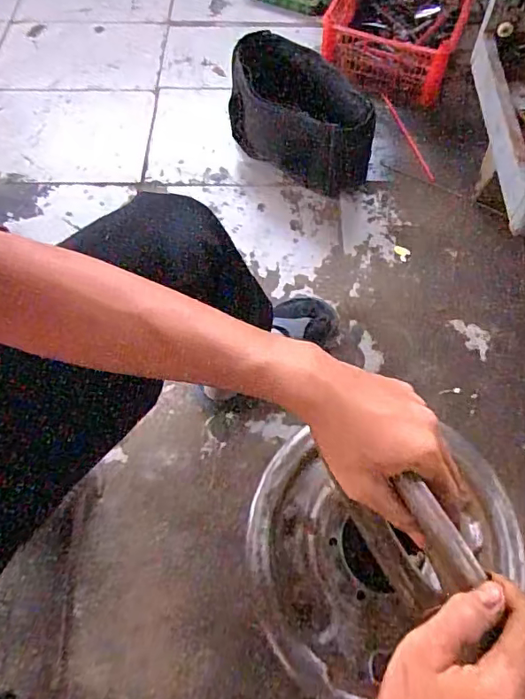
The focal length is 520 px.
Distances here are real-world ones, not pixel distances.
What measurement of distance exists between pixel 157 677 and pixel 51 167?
0.86 meters

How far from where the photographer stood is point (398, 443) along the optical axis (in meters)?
0.35

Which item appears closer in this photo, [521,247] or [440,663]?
[440,663]

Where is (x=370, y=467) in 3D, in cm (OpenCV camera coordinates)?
(7.2, 7.3, 35.4)

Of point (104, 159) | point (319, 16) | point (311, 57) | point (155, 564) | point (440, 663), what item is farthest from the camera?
point (319, 16)

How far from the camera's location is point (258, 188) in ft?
3.29

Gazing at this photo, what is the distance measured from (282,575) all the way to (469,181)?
77.9 centimetres

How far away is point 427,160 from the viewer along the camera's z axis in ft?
3.37

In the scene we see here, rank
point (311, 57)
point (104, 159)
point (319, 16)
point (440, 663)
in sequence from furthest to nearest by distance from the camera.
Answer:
1. point (319, 16)
2. point (104, 159)
3. point (311, 57)
4. point (440, 663)

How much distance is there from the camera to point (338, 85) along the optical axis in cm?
89.1

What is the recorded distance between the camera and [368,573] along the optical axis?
620mm

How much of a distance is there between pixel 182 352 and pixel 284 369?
2.68 inches

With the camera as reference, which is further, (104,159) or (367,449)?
(104,159)

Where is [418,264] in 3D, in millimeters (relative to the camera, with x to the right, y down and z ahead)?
(288, -161, 919)

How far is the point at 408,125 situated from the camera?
1.05 metres

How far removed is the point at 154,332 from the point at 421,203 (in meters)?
0.80

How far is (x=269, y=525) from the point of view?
0.64 meters

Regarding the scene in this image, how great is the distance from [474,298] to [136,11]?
1072mm

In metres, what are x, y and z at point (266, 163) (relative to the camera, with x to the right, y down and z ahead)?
(0.010, -0.395, 1.033)

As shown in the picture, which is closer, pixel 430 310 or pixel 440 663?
pixel 440 663

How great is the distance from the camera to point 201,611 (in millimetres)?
763

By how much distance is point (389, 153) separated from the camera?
1034mm

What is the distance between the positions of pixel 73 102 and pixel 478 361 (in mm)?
982
